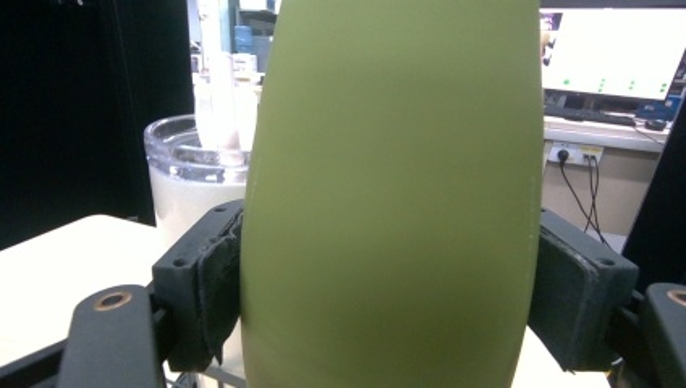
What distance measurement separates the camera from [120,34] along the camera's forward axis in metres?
1.28

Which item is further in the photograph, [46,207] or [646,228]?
[46,207]

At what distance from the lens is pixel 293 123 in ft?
0.20

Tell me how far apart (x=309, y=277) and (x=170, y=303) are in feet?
0.09

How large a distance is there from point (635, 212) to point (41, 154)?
7.146 ft

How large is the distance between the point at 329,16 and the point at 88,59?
160.7cm

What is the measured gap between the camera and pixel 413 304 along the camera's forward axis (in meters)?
0.06

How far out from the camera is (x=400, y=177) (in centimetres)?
5.9

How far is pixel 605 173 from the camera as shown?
1.33 metres

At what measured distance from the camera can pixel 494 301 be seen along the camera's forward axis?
63 millimetres

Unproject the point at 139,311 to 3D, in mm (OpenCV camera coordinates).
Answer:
(-34, 20, 59)

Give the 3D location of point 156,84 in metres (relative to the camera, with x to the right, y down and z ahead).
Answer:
(-0.747, -0.445, 1.405)

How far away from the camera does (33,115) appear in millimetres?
1151

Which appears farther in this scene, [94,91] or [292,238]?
[94,91]

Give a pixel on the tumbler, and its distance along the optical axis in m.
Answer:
(193, 194), 0.178 m

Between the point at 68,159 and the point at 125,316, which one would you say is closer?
the point at 125,316

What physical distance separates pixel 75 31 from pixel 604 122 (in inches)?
78.88

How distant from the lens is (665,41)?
1393mm

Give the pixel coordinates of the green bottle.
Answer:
(392,202)
